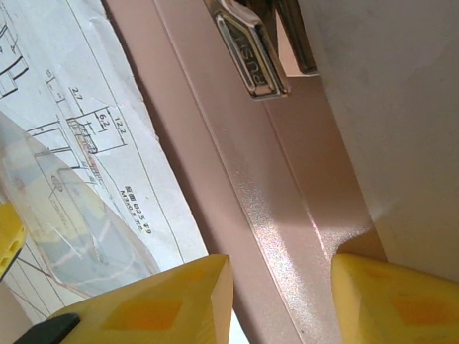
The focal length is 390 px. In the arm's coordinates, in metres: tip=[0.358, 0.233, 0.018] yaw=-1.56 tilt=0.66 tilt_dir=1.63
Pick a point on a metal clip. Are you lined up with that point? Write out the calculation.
Metal clip: pixel (258, 6)
Going straight down, the gripper lands at: (297, 259)
Offset right in the picture ≈ -0.005 m
Offset up in the picture ≈ 0.061 m
Picture right, in the arm's axes = (cos(yaw), sin(yaw)) = (cos(-1.56), sin(-1.56)) = (0.011, -1.000)
Picture up, in the arm's axes = (-sin(yaw), cos(yaw)) = (1.000, 0.011)
Move = offset right × picture right + offset up × picture up = -0.005 × (0.011, -1.000) + 0.061 × (1.000, 0.011) = (0.061, 0.006) m
Target = tip + move = (0.358, 0.233) + (0.061, 0.006) = (0.419, 0.239) m
Distance to move = √(0.061² + 0.006²) = 0.061 m
Lined up (within 0.02 m)? 0.061 ≥ 0.02, so no
